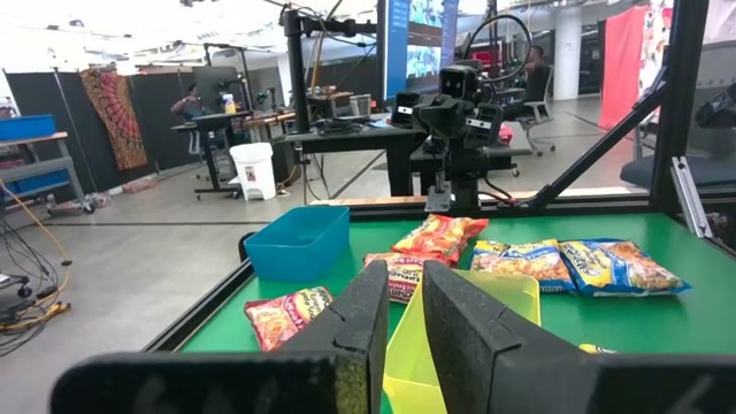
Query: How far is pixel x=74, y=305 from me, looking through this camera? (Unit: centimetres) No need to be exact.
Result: 239 centimetres
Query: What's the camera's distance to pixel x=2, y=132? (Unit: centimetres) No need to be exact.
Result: 350 centimetres
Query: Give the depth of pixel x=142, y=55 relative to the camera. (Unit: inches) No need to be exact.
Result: 203 inches
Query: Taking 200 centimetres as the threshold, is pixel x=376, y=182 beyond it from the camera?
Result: yes
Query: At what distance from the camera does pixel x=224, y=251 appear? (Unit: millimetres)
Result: 2955 millimetres
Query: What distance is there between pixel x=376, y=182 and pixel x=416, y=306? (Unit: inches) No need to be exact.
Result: 149 inches
